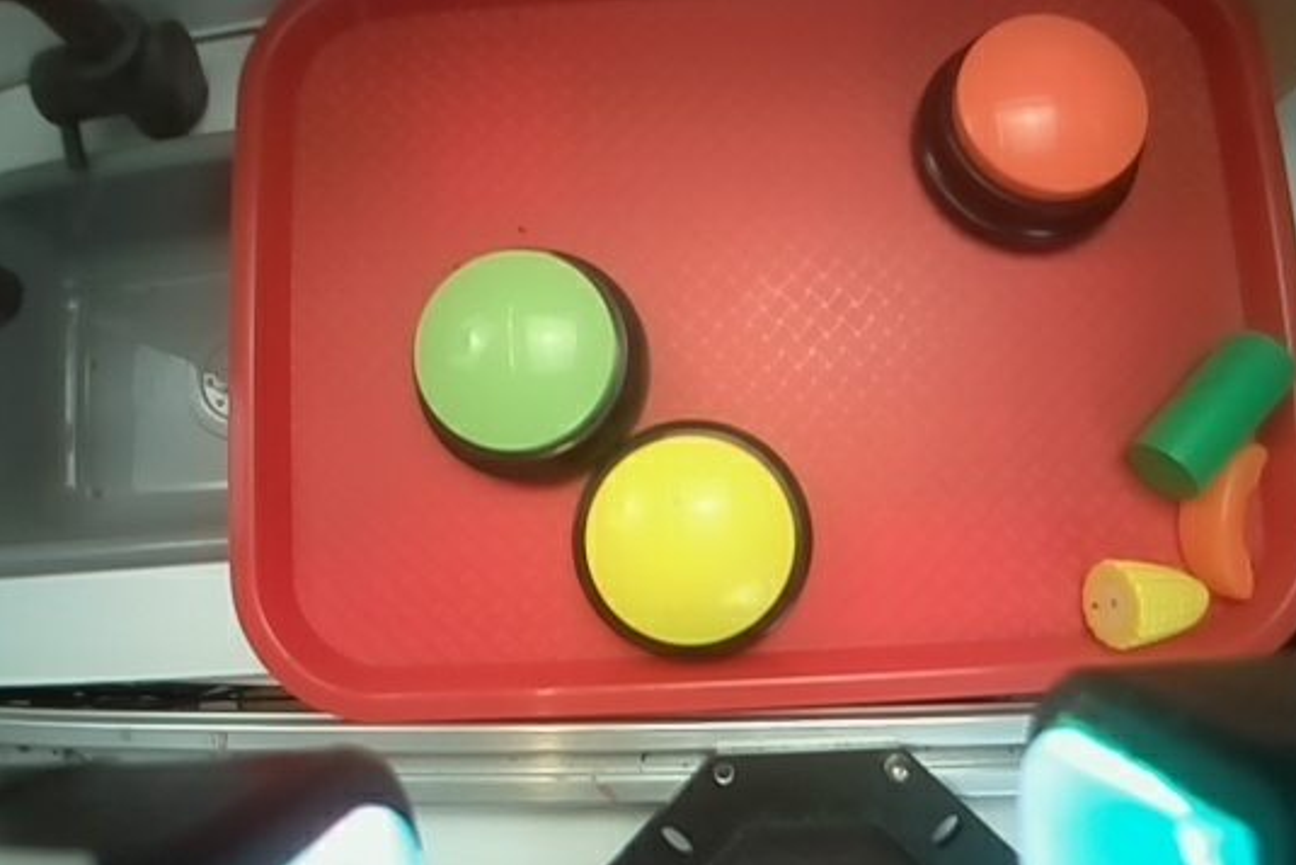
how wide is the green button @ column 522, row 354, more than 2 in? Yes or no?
yes
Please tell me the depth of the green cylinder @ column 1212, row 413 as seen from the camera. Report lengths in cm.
27.8
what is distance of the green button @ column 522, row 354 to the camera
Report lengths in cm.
27.7
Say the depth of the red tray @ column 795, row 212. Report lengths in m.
0.310
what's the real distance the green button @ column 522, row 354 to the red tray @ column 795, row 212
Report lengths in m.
0.120
